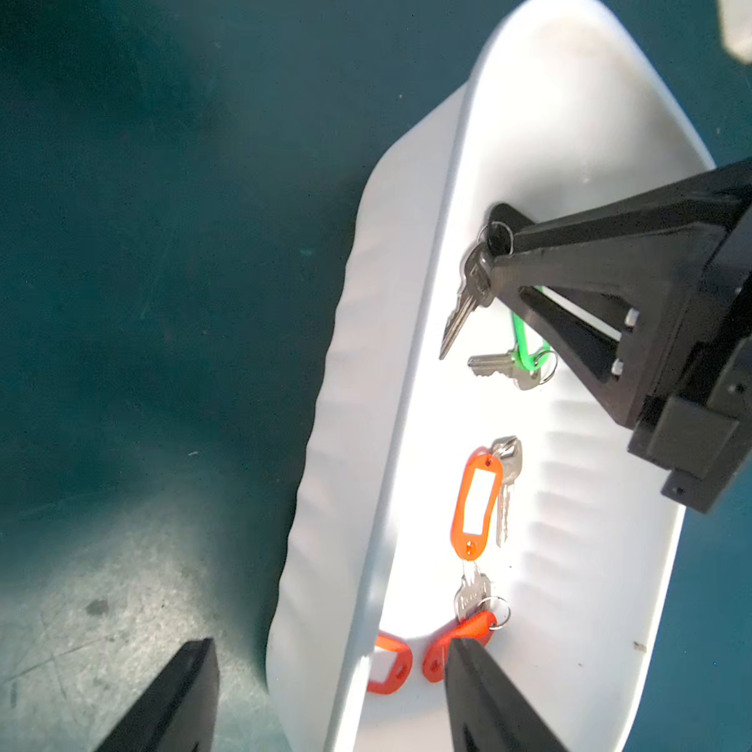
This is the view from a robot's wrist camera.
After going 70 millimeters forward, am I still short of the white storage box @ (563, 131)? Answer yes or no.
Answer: Yes.
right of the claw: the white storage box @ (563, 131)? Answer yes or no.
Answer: Yes.
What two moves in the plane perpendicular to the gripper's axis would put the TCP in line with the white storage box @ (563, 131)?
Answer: Right: 70 millimeters, up: 98 millimeters.
